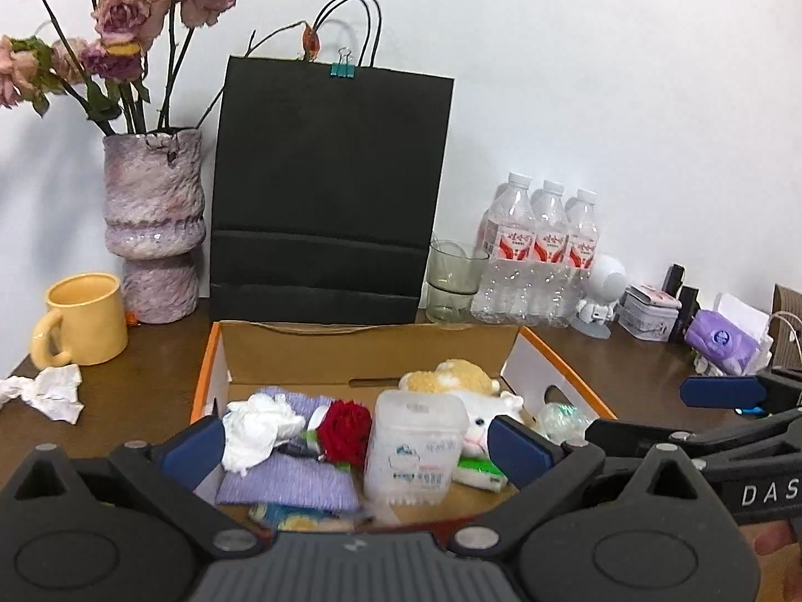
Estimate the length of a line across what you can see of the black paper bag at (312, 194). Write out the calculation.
Real size ≈ 25.2 cm
Endpoints: (213, 186), (436, 206)
Size in the image = √((436 - 213)² + (206 - 186)²) = 224 px
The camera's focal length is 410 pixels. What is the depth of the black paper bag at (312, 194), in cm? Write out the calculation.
Depth = focal length · real size / size in the image = 410 · 25.2 / 224 = 46.1 cm
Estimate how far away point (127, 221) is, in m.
0.413
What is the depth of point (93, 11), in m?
0.238
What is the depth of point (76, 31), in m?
0.391
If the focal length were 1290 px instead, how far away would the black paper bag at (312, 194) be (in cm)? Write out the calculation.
Depth = focal length · real size / size in the image = 1290 · 25.2 / 224 = 145.1 cm
